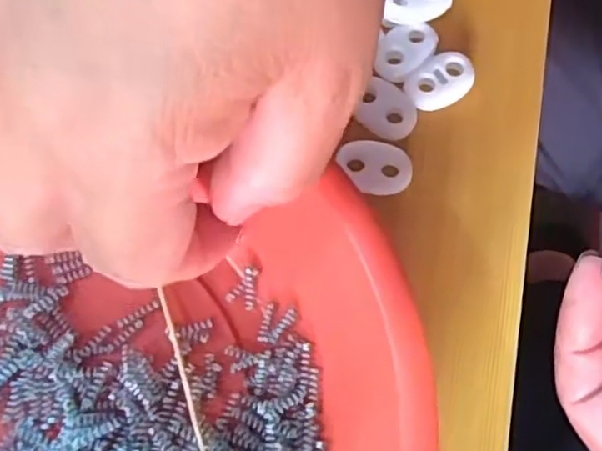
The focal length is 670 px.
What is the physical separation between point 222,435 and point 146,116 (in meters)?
0.10

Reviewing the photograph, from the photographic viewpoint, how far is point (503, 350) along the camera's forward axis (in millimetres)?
185

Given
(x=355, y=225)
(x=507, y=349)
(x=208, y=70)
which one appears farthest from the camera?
(x=507, y=349)

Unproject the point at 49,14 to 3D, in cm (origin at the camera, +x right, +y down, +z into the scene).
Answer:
(-4.0, -3.4, 10.8)

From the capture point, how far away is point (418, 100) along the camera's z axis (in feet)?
0.64

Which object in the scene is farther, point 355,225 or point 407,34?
point 407,34

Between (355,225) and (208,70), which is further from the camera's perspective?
(355,225)

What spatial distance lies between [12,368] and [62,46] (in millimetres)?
106

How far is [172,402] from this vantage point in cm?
17.7

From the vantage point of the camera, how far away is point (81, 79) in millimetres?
108

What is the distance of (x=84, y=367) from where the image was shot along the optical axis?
0.597 ft

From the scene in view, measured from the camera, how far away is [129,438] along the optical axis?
17.5 cm

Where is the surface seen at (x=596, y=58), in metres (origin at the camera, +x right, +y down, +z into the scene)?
(0.135, -0.076, 0.288)

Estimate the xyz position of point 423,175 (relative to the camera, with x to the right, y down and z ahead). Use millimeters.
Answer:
(36, -14, 189)

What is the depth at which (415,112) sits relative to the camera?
0.19 metres

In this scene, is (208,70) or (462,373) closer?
(208,70)

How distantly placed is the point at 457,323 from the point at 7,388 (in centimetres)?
11.7

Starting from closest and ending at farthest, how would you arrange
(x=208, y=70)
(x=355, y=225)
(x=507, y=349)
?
(x=208, y=70), (x=355, y=225), (x=507, y=349)

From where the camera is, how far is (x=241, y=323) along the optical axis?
18.5 centimetres

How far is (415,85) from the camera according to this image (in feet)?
0.64

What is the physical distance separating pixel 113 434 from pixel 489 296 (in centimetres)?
10.4

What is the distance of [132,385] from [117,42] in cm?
10.1
